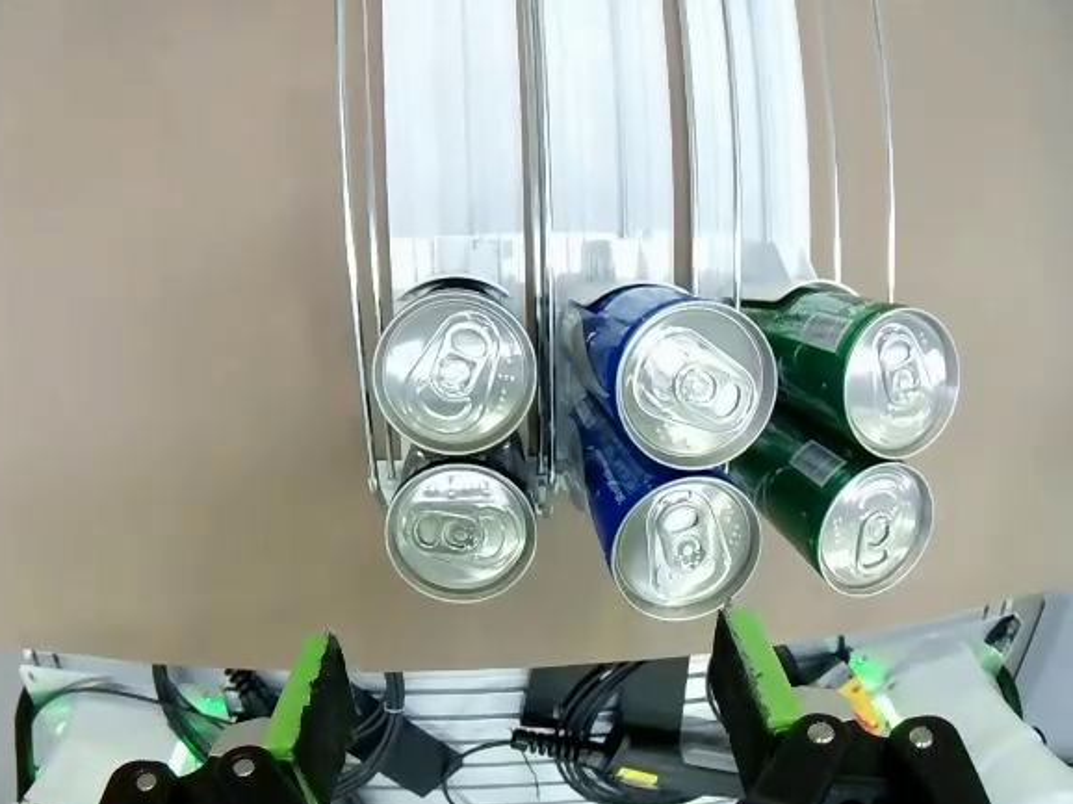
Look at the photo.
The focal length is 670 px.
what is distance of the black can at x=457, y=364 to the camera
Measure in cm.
approx. 20.7 cm

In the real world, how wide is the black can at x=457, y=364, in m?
approx. 0.051 m

